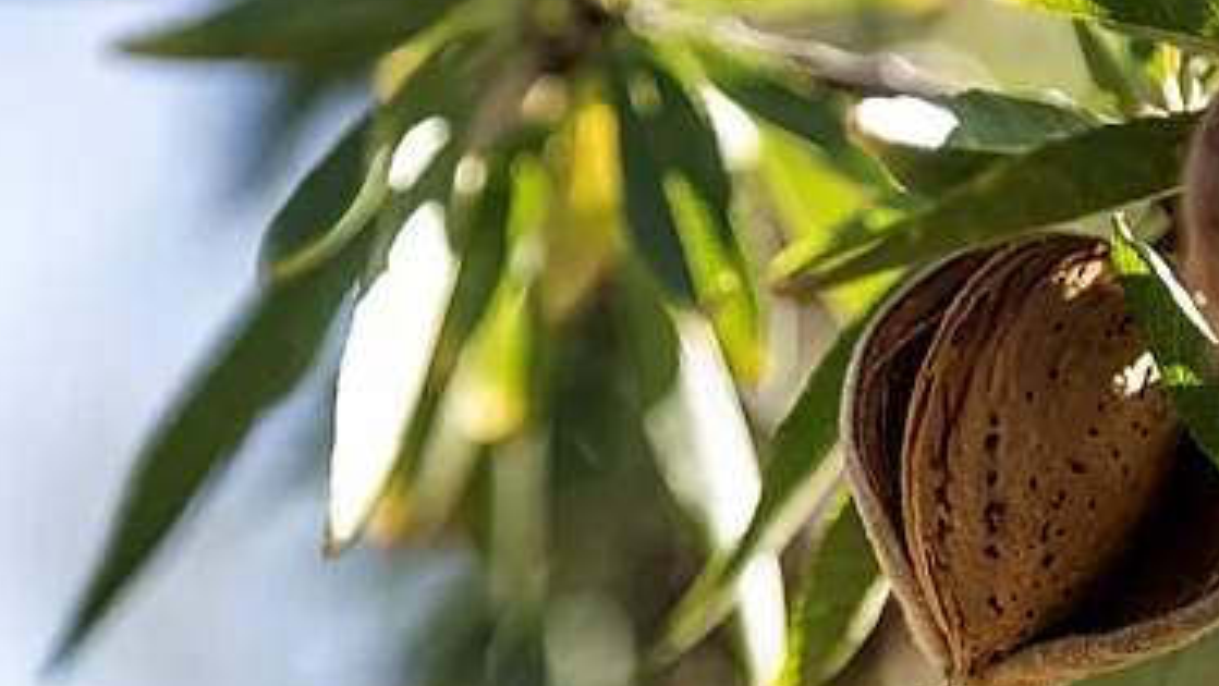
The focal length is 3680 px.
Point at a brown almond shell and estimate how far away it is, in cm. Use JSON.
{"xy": [1037, 475], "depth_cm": 25.2}
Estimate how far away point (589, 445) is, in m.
0.45
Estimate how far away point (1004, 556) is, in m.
0.25
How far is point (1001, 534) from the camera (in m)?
0.25
